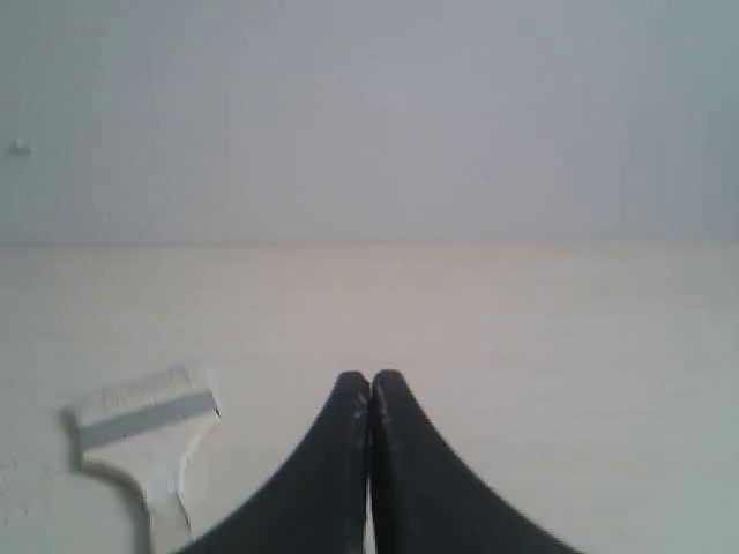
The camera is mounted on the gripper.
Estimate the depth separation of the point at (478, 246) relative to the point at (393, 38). 10.8 cm more distance.
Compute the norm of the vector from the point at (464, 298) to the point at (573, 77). roughly 25.8 cm
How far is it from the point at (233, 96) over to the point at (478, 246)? That's roughly 33.5 cm.
